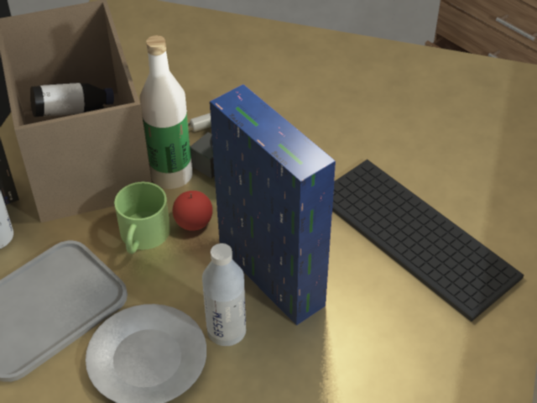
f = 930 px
The bottle at 224,297 appears at a camera distance of 1.35 m.
The camera sees the charger at 200,122 at a depth of 1.75 m.
From where the picture was taken, the mug at 143,206 is about 1.61 m away.
The plate at 146,354 sits 1.42 m from the camera.
